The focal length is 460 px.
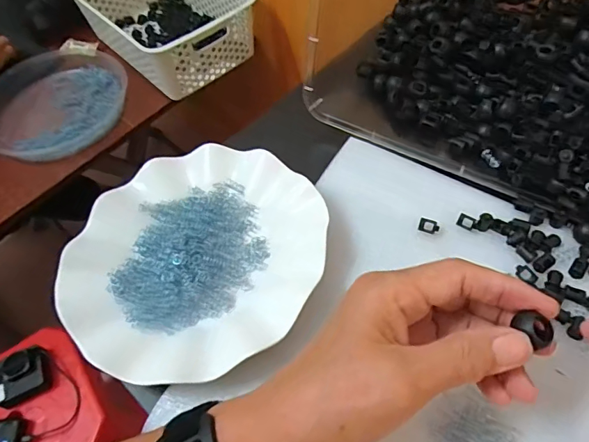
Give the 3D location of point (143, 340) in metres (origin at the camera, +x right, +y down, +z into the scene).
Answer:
(-0.099, 0.078, 0.311)

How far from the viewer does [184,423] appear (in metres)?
0.232

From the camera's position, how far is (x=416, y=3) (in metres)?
0.410

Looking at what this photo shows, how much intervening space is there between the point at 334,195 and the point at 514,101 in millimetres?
160

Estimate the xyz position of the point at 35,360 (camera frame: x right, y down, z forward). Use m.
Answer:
(-0.428, 0.229, 0.791)

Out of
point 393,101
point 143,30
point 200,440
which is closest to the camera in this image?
point 200,440

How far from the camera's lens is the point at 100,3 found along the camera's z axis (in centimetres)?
83.9

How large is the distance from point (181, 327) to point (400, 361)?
0.556ft

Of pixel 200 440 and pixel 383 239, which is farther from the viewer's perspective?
pixel 383 239

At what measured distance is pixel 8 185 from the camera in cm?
71.0

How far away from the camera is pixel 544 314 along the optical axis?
20.9 cm

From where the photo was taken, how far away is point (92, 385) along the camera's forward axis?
2.627 feet

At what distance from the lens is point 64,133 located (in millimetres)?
720

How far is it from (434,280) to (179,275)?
7.11 inches

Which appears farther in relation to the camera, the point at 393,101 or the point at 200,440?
the point at 393,101

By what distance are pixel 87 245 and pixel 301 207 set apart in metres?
0.161

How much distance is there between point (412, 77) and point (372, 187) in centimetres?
10.6

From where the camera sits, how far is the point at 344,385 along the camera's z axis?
0.202 m

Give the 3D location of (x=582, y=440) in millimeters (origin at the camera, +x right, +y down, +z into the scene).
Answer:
(161, 123, 258)

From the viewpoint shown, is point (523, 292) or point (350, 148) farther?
point (350, 148)

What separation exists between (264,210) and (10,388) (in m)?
0.662

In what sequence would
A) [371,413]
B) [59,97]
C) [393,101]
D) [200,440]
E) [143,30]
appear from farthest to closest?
1. [143,30]
2. [59,97]
3. [393,101]
4. [200,440]
5. [371,413]

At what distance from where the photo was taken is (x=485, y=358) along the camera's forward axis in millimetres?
203
